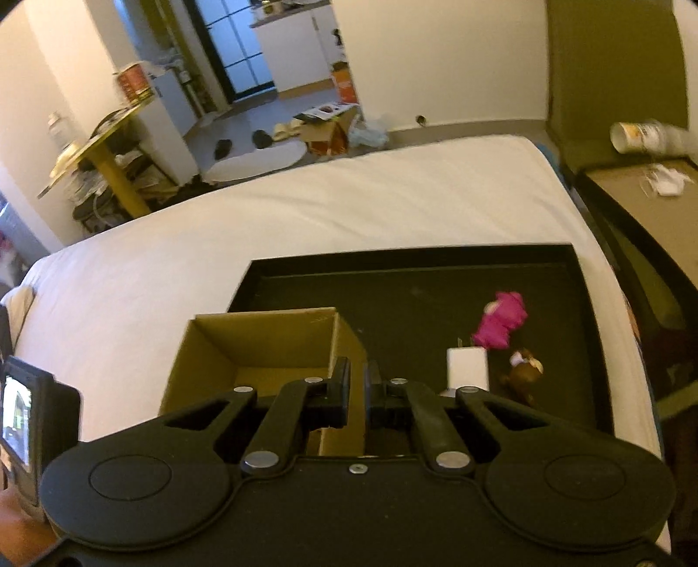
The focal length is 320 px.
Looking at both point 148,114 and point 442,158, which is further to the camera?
point 148,114

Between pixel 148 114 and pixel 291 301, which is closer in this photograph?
pixel 291 301

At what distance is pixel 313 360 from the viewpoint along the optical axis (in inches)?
12.32

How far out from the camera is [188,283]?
481 mm

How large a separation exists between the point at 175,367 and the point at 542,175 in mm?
536

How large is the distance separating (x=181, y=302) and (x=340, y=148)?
1201mm

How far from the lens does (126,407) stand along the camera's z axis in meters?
0.358

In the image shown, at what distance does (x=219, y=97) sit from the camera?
8.495 feet

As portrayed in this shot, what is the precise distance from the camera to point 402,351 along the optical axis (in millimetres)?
326

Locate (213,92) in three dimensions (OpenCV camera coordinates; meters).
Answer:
(-1.421, -1.930, 2.534)

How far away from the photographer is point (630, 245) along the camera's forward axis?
34.2 cm

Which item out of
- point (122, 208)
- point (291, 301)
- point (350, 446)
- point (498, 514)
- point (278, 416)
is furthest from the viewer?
point (122, 208)

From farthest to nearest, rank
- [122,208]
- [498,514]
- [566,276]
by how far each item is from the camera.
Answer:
1. [122,208]
2. [566,276]
3. [498,514]

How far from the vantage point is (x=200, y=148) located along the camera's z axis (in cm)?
211.1

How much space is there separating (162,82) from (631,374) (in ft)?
10.390

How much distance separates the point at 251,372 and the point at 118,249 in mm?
594

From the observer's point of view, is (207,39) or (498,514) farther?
(207,39)

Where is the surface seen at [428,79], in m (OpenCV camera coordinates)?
(0.306, -0.929, 1.202)

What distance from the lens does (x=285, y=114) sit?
2042mm

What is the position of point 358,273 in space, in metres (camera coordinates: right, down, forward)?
(0.000, -0.020, 0.404)

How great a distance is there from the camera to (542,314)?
306 mm

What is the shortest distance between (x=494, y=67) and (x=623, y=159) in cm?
101.4

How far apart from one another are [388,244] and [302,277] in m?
0.121
